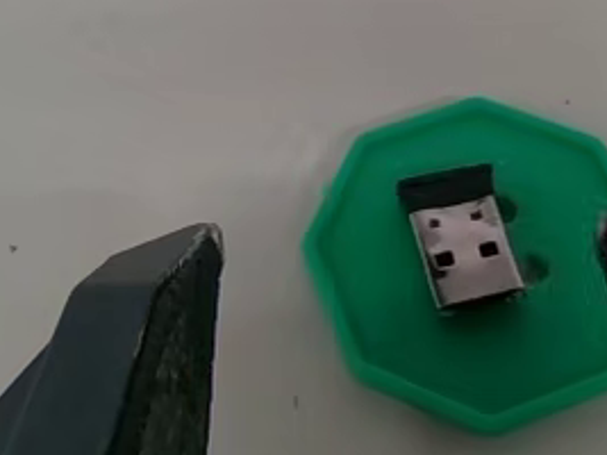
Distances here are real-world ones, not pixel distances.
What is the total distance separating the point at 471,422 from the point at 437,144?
0.146 ft

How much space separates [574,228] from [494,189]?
0.01m

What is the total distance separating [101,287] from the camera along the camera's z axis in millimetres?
75

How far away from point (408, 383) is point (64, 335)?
0.194 feet

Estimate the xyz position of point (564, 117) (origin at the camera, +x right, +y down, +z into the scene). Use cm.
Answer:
(4.2, -1.8, 14.1)

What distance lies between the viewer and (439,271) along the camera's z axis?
0.12 metres

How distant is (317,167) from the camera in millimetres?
141

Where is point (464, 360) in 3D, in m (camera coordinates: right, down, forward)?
(0.022, 0.018, 0.121)

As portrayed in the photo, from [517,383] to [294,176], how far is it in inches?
1.84

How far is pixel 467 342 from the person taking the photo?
0.401 feet

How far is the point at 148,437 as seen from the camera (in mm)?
68

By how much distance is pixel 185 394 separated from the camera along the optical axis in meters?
0.08

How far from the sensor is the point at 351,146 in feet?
0.45

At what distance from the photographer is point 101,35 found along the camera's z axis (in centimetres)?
15.9

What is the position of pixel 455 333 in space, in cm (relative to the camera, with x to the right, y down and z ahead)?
(2.1, 1.4, 12.3)

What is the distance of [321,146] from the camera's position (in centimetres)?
14.3

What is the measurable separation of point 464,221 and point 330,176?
0.078 ft
